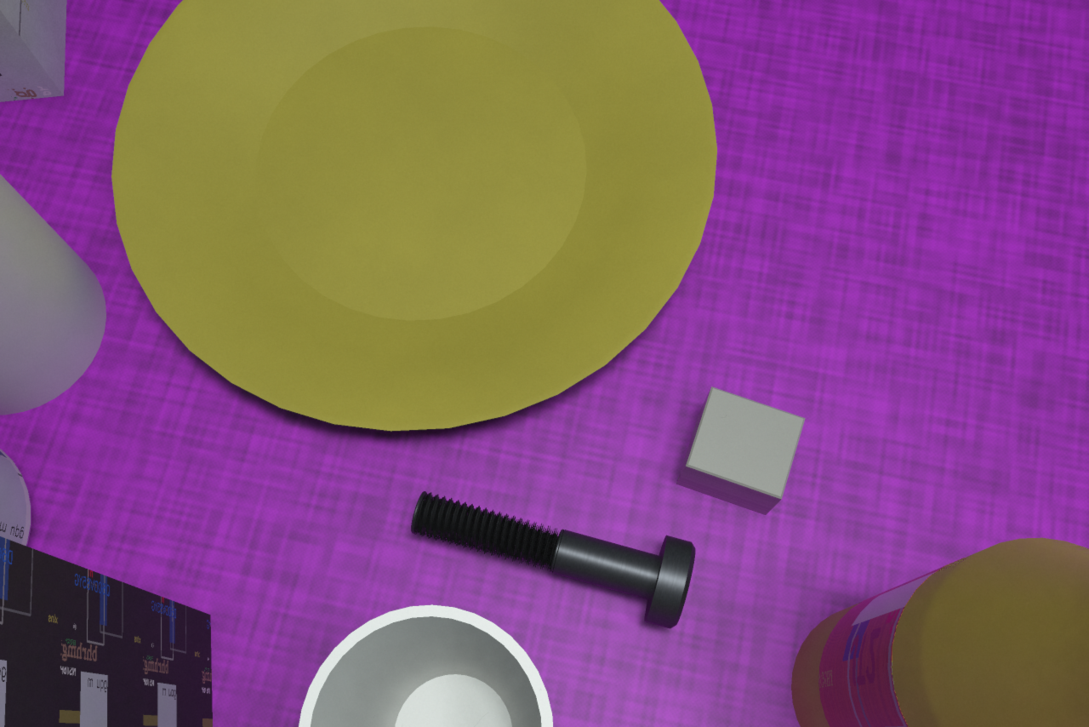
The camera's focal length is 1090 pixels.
From the look of it, the plate @ (413, 196) is 436 millimetres from the camera.
From the lens, the block @ (741, 451) is about 376 millimetres away.
The camera sees the point at (924, 533) at a depth of 396 millimetres.
From the camera's viewpoint, the farther of the point at (984, 123) and the point at (588, 551) is the point at (984, 123).
